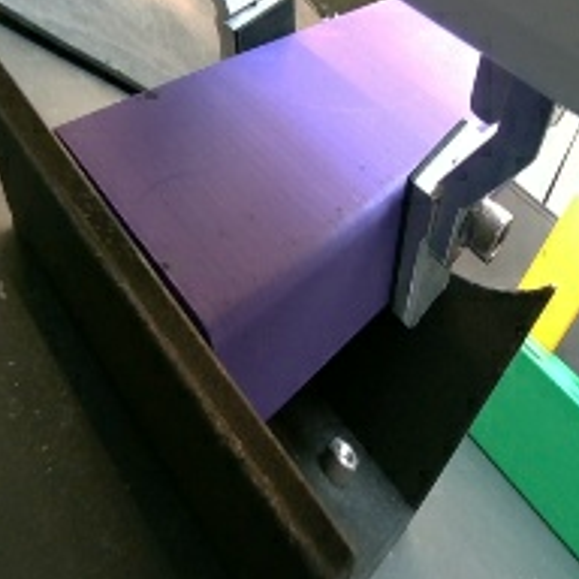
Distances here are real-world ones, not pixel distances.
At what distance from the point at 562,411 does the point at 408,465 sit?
0.15 meters

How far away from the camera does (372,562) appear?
119 mm

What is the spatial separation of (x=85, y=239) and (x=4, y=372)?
0.04 m

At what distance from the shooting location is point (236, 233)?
0.294ft

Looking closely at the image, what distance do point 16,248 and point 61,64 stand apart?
0.633 ft

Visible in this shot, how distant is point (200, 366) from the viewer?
0.07 metres

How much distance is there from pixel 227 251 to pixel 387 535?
0.08 metres

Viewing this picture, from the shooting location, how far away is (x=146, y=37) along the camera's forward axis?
0.36 meters

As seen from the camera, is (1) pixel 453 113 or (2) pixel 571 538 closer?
(1) pixel 453 113

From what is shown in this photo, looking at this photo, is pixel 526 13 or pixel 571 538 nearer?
pixel 526 13

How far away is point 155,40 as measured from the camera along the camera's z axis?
0.37 meters

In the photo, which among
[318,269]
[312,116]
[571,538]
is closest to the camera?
[318,269]

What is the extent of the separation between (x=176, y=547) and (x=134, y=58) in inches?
12.34

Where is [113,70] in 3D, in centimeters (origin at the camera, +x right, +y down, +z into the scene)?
(-12.1, -11.3, 33.0)

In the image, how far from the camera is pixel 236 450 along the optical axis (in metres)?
0.07

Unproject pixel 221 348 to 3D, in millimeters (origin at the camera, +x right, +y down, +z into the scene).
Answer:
(-12, 8, 82)

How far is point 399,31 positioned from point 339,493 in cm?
10.3

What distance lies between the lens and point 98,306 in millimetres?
93

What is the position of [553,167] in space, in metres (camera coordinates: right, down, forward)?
(0.361, -0.125, 0.624)

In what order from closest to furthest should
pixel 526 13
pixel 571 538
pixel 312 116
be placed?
pixel 526 13, pixel 312 116, pixel 571 538

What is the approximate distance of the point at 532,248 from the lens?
532 mm

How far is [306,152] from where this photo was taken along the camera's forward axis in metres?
0.10
